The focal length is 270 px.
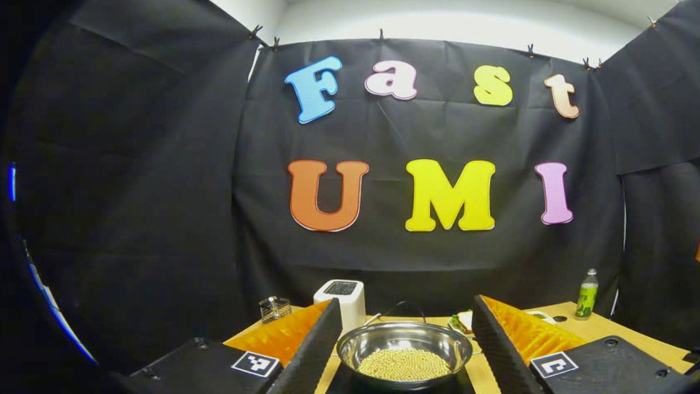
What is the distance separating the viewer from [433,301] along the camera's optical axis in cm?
86.6

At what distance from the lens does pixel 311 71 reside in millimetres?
1092

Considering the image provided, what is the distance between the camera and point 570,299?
69.8 centimetres

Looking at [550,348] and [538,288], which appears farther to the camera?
[538,288]

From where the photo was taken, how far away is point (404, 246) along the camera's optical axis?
925 millimetres

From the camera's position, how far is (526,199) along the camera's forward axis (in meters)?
0.836

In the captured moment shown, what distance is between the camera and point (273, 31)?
5.902 ft

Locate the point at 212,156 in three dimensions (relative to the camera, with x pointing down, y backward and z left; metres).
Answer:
(-0.170, -0.938, 0.561)

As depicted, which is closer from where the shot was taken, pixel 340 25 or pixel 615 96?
pixel 615 96

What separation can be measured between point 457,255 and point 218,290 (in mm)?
930

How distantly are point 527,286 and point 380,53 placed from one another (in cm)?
132.0

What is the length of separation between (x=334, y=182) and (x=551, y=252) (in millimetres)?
908

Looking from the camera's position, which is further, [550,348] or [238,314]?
[238,314]

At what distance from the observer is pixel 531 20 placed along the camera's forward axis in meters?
1.027

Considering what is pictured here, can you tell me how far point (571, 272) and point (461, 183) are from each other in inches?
24.76

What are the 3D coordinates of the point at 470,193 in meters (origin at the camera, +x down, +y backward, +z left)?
(-0.013, -0.897, -0.443)

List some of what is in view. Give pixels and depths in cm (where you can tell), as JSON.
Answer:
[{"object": "white appliance", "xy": [343, 298]}, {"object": "pot", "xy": [403, 354], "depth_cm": 49.4}]

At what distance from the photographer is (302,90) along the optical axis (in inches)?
42.76
